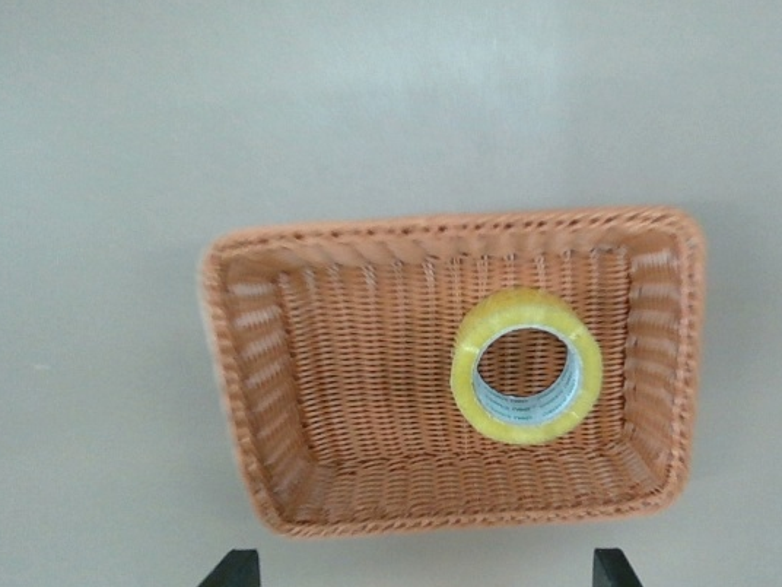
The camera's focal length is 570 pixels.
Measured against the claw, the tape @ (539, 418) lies right.
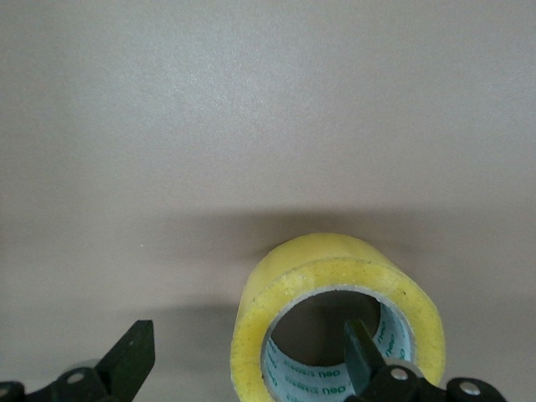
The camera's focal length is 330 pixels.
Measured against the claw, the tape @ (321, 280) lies right.
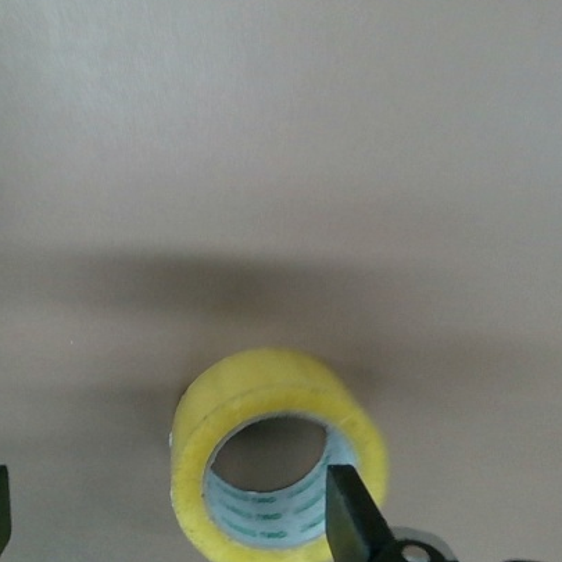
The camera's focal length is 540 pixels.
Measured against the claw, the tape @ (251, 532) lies right.
